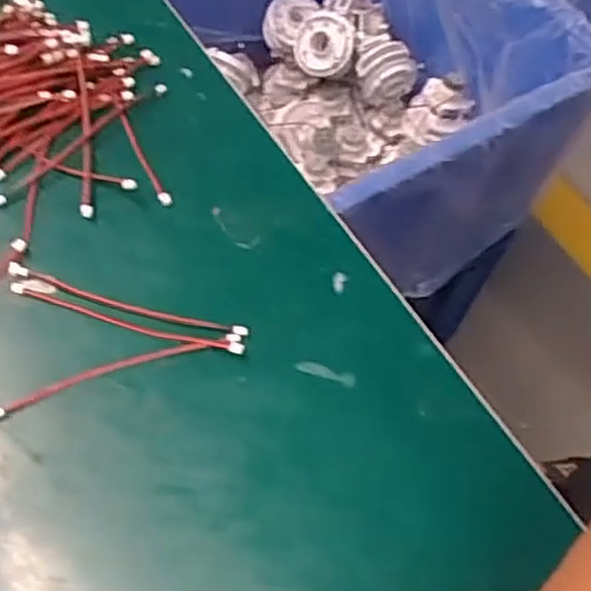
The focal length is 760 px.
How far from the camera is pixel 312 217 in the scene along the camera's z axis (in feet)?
1.214

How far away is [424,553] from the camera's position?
298 millimetres

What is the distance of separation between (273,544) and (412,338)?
11.0cm

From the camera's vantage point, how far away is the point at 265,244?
360 millimetres

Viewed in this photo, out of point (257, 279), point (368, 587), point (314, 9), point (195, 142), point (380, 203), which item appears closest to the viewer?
point (368, 587)

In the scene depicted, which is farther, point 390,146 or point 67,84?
point 390,146

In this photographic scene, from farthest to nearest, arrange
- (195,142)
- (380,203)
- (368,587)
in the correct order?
1. (380,203)
2. (195,142)
3. (368,587)

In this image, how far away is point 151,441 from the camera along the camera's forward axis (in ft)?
1.029

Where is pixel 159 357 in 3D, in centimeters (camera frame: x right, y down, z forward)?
(-5.9, 2.7, 33.0)

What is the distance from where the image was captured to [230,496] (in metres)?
0.304

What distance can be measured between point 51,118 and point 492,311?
79.5 centimetres

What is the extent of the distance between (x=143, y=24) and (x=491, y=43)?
456 millimetres

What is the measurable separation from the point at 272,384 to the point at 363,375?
1.60 inches

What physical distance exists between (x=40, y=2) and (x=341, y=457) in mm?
295

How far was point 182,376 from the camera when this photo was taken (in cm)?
32.7

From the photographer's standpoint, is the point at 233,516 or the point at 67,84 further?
the point at 67,84

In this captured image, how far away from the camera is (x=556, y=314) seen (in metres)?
1.070

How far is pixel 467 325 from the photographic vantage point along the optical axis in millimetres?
1063

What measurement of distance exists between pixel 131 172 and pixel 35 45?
0.091 m

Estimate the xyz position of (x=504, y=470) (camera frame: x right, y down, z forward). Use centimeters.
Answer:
(8.7, 7.3, 31.4)

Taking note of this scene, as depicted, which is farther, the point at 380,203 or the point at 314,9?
the point at 314,9

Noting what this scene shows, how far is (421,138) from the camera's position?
0.856 metres

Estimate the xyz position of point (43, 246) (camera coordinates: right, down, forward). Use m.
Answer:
(-0.117, -0.023, 0.353)
